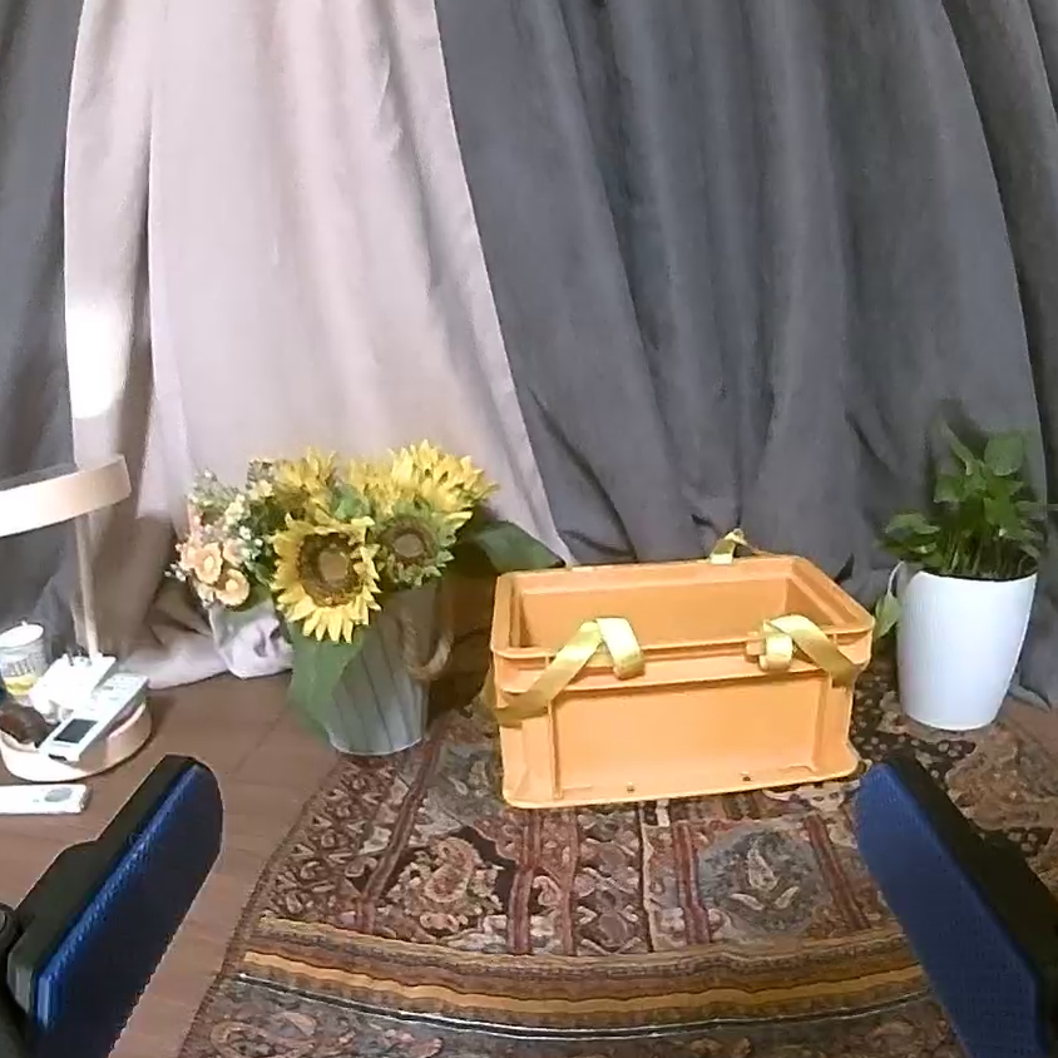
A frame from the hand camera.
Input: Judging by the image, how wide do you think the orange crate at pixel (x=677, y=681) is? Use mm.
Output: 294
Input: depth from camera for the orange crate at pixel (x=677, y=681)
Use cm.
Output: 55.5
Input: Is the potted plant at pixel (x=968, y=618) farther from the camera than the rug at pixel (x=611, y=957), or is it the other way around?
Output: potted plant
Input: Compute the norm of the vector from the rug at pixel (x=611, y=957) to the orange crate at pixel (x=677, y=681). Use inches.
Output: 8.2
